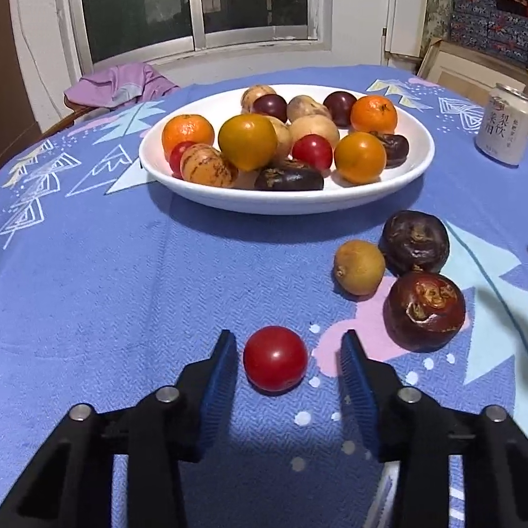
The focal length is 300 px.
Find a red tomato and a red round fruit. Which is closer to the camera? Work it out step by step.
Red tomato: at (174, 154), depth ≈ 20.4 cm
Red round fruit: at (274, 353), depth ≈ 10.8 cm
Compare the depths: 10.8 < 20.4
Closer: red round fruit
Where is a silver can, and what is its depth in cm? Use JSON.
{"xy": [509, 112], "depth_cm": 22.6}
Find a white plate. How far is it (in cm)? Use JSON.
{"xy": [217, 108], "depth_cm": 30.1}
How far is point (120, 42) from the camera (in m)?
0.904
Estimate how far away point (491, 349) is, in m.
0.130
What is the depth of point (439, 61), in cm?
105.5
